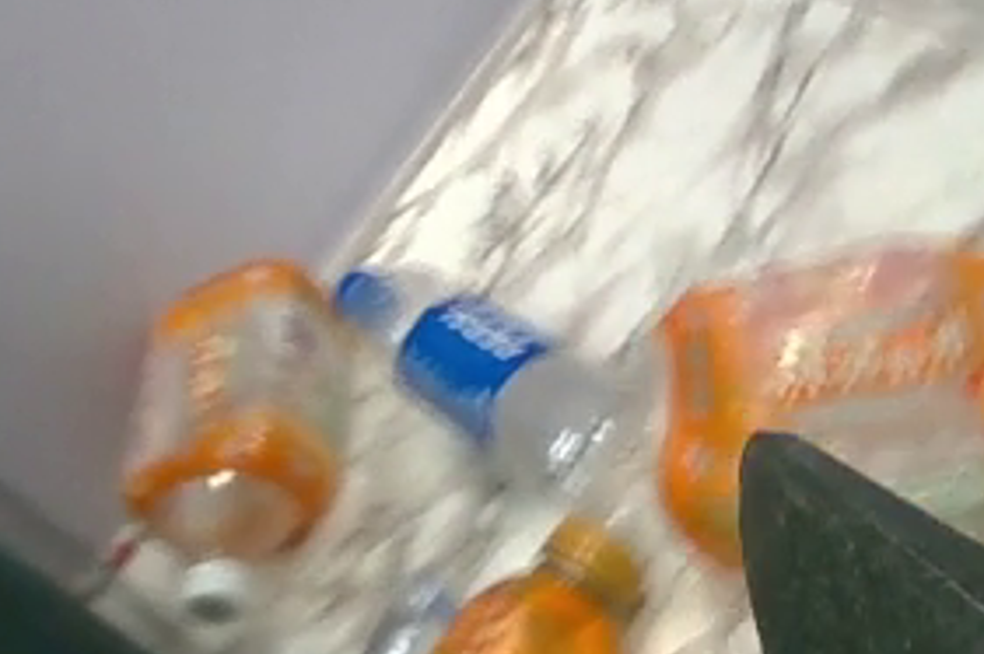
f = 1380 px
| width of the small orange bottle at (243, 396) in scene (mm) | 106 |
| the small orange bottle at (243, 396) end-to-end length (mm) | 189 |
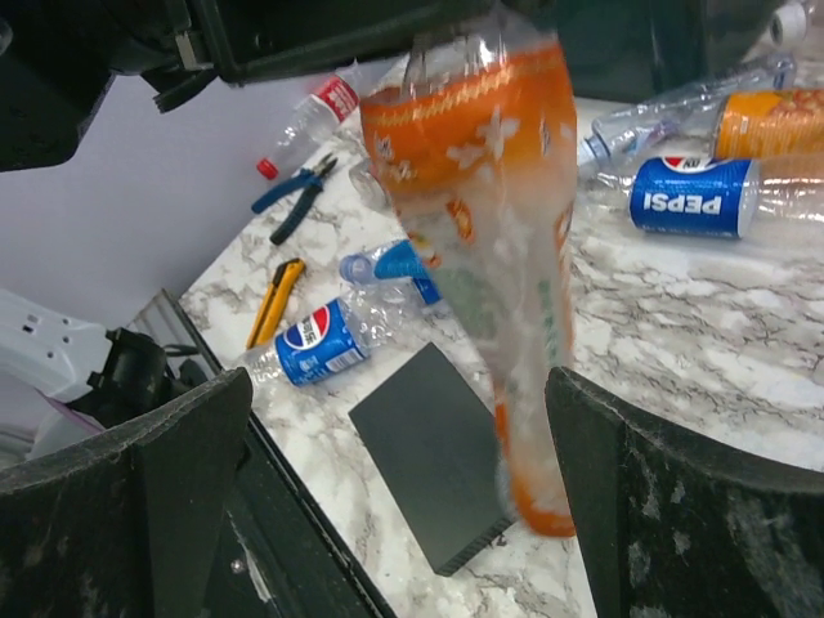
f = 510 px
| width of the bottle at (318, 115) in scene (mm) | 61 |
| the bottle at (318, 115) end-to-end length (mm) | 220 |
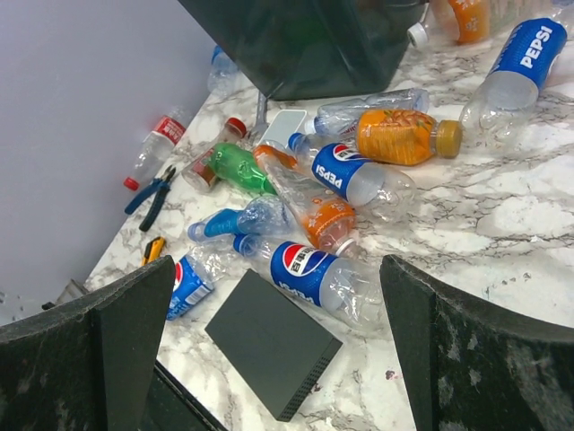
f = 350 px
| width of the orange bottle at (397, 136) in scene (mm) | 63 |
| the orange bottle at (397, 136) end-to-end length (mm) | 119 |
